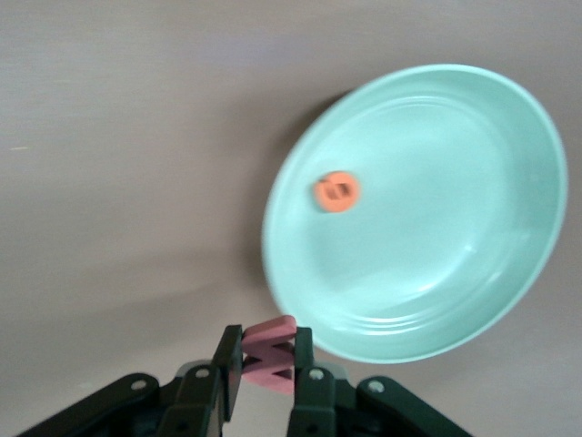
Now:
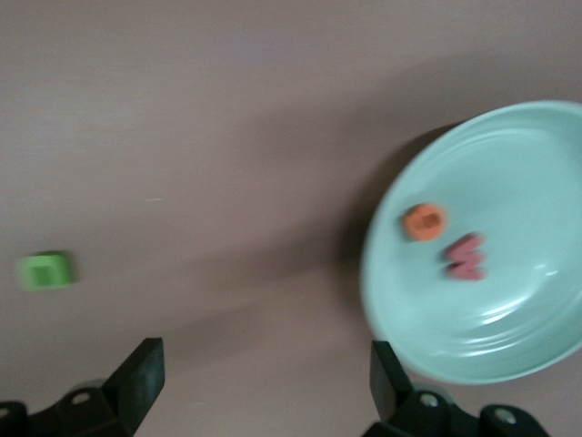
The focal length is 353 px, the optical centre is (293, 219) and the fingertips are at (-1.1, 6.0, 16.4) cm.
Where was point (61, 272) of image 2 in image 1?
out of view
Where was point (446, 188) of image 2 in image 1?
[362, 157]
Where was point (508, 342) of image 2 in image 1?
[419, 323]
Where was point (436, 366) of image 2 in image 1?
[337, 345]
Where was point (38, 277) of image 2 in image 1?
out of view
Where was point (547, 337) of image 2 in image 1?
[458, 318]
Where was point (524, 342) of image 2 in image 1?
[435, 323]
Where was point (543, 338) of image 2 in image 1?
[453, 319]
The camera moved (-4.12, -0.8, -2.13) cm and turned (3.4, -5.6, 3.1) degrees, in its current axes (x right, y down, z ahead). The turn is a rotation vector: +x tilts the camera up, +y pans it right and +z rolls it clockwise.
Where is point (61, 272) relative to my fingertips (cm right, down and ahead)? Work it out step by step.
Same point in image 1: out of view, so can't triangulate
Depth by eye ~ 22.3 cm
Right of the camera ~ -14.8 cm
Down from the camera ~ 3.4 cm
From the fingertips = (right, down, depth) - fingertips = (-14.8, 3.4, 22.3) - (-1.1, 6.0, 16.4) = (-13.7, -2.6, 5.9) cm
Between the fingers? no
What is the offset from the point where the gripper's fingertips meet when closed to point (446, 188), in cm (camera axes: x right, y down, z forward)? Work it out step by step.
Same point in image 1: (362, 157)
Lens distortion: small
Corrected for the turn = (362, 157) rotated by (-3.4, 5.6, -3.1) degrees = (395, 173)
Parallax in x = 395 - 446 = -51 px
Pixels from centre = 395 - 293 = 102 px
Depth = (focal length * move right - pixels from centre * move ahead) / parallax = (353 * (-4.12) - 102 * (-2.13)) / (-51) = (-1454.36 - (-217.26)) / (-51) = -1237.1 / (-51) = 24.3 cm
Right of the camera ~ 10.7 cm
Down from the camera ~ -2.1 cm
From the fingertips = (right, down, depth) - fingertips = (10.7, -2.1, 24.3) - (-1.1, 6.0, 16.4) = (11.8, -8.1, 7.9) cm
Between the fingers? no
